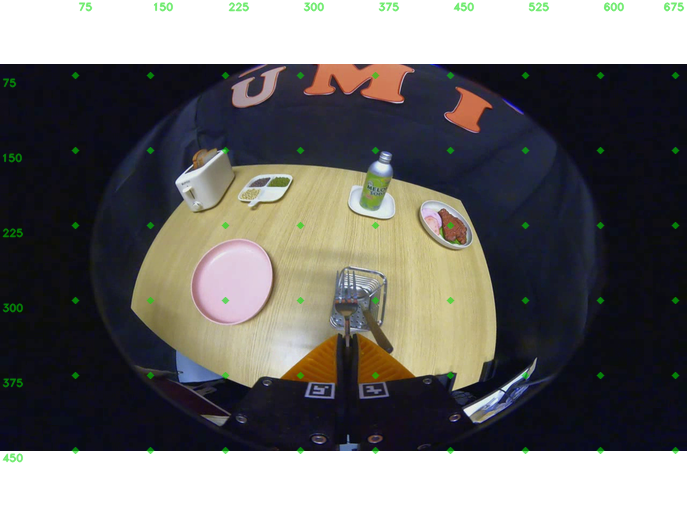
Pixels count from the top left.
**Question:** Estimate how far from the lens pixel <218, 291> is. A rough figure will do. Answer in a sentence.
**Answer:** The camera is separated from pixel <218, 291> by 30 cm.

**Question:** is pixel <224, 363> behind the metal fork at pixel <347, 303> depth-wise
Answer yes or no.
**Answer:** Yes.

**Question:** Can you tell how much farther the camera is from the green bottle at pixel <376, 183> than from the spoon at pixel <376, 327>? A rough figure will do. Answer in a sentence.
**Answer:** The front-to-back separation from the spoon at pixel <376, 327> back to the green bottle at pixel <376, 183> is 17 cm.

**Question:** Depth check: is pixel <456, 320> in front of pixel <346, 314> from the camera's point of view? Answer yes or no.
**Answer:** No.

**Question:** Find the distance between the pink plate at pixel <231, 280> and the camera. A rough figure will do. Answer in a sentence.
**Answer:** Measured from the camera, the pink plate at pixel <231, 280> is 32 cm away.

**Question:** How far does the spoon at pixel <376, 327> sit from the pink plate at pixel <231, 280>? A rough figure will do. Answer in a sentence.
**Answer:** The straight-line distance between the pink plate at pixel <231, 280> and the spoon at pixel <376, 327> is 31 cm.

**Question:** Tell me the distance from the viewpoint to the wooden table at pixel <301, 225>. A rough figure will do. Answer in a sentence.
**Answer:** From the lens, the wooden table at pixel <301, 225> is about 43 cm away.

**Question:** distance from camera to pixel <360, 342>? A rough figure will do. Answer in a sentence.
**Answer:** Pixel <360, 342> appears at a camera distance of 12 cm.

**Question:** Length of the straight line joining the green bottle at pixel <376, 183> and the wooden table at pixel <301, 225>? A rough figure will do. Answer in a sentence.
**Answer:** The distance from the green bottle at pixel <376, 183> to the wooden table at pixel <301, 225> is 22 cm.

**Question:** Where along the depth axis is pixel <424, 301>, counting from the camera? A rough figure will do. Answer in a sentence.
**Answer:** In this image, the depth of pixel <424, 301> is roughly 36 cm.

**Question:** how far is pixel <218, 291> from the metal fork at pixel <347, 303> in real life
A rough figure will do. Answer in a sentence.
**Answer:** The real-world distance between the metal fork at pixel <347, 303> and pixel <218, 291> is approximately 30 cm.

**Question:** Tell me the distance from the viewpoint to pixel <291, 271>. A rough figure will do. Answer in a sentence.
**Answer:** The image puts pixel <291, 271> at a depth of 36 cm.

